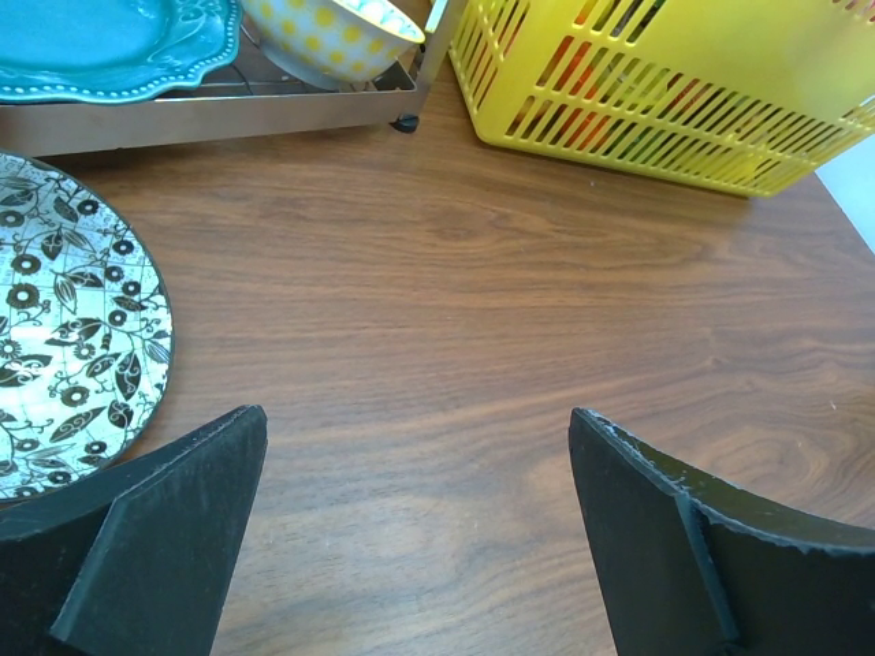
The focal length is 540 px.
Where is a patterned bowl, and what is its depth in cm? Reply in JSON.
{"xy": [330, 41], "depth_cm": 28.7}
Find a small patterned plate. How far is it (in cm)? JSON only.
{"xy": [86, 327], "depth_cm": 22.8}
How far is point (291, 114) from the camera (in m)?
0.307
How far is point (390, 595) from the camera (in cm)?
23.6
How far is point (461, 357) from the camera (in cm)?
31.8
